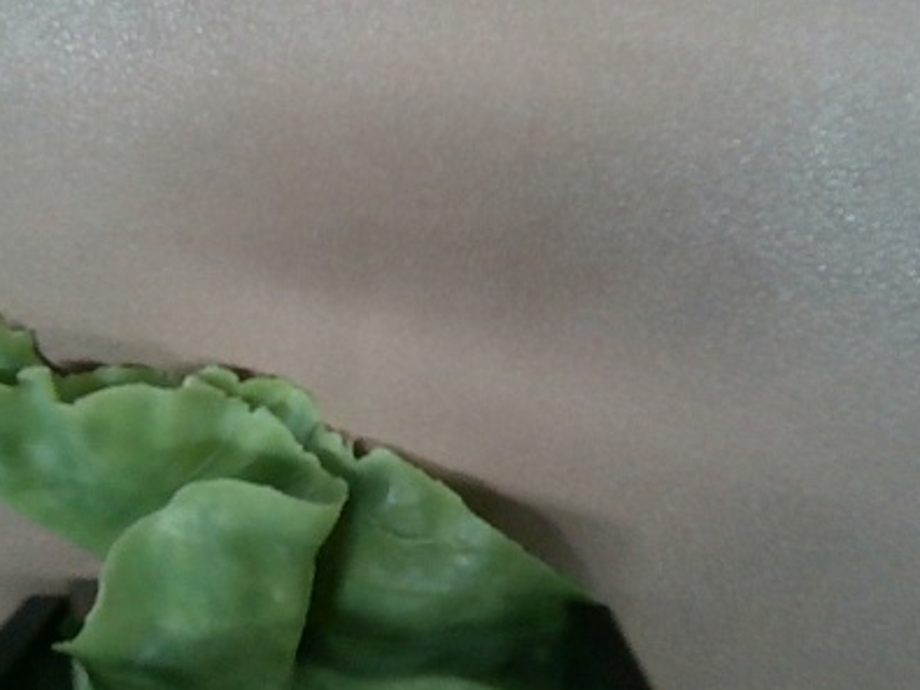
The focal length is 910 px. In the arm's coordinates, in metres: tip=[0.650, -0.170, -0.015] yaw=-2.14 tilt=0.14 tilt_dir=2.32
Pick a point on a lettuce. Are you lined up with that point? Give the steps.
Lettuce: at (324, 660)
Where the gripper would land: (318, 652)
Error right in the image ~ 0.004 m
Error up in the image ~ 0.011 m
Image right, in the arm's axes = (cos(yaw), sin(yaw)) = (cos(-2.14), sin(-2.14)) = (-0.539, -0.842)
Image up, in the arm's axes = (-sin(yaw), cos(yaw)) = (0.842, -0.539)
Move = error right * image right + error up * image up = 0.004 * (-0.539, -0.842) + 0.011 * (0.842, -0.539) = (0.007, -0.009) m
Goal = tip + move = (0.650, -0.170) + (0.007, -0.009) = (0.657, -0.179) m
Length of the move = sqrt(0.007**2 + (-0.009)**2) = 0.011 m
Lined up (within 0.02 m)? 0.011 < 0.02, so yes
